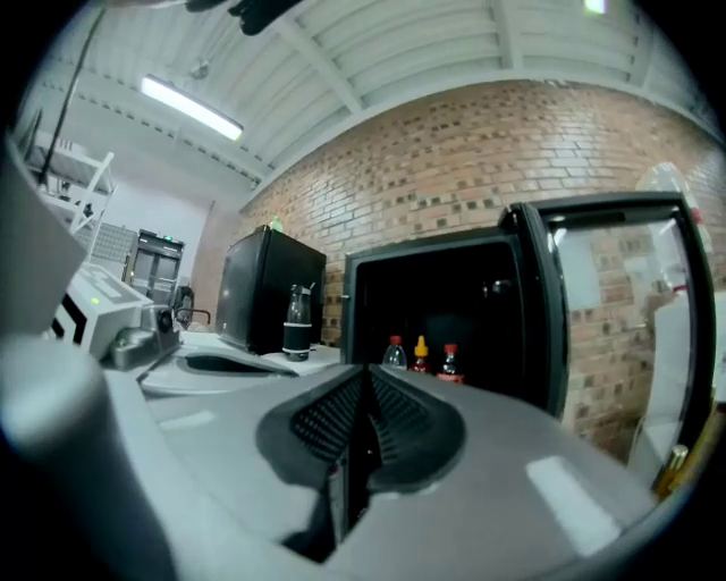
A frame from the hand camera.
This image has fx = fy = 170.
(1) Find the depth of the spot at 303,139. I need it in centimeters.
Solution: approximately 164.7 centimeters
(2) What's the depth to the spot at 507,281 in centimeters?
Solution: approximately 25.0 centimeters
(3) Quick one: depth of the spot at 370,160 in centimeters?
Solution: approximately 97.8 centimeters
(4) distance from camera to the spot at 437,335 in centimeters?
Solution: approximately 55.4 centimeters
